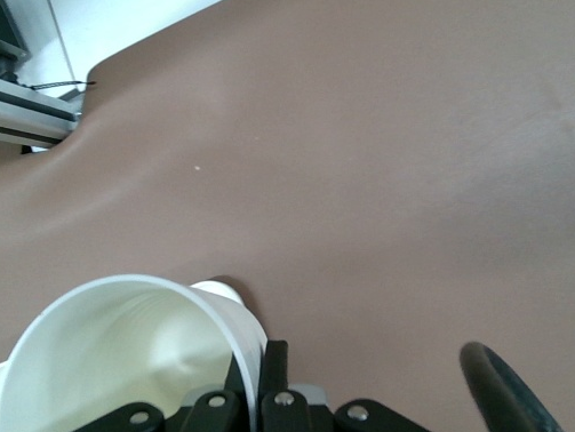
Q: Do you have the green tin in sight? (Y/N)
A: N
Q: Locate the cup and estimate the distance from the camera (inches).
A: [116, 366], 7.2 in
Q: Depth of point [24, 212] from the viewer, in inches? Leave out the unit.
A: 18.6
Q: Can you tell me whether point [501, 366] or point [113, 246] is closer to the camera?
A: point [501, 366]
